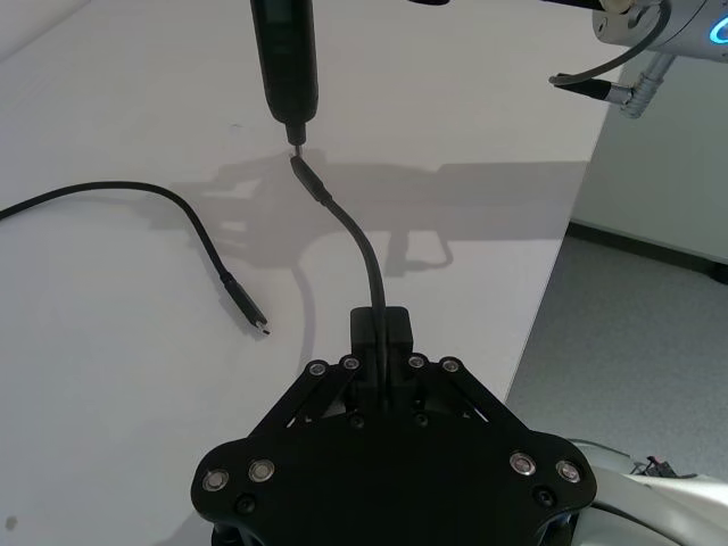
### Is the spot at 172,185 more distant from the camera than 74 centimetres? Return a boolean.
False

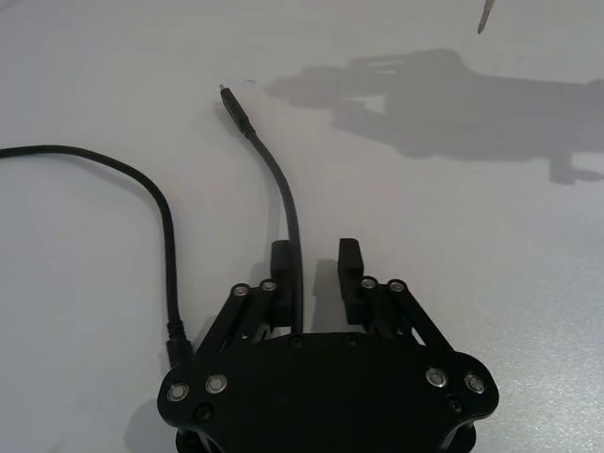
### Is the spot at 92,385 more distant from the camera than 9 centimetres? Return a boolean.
True

